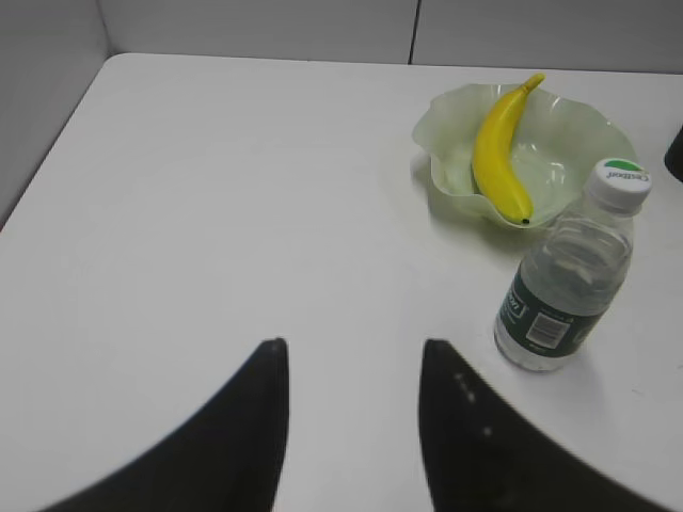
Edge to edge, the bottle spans 5.5 centimeters.
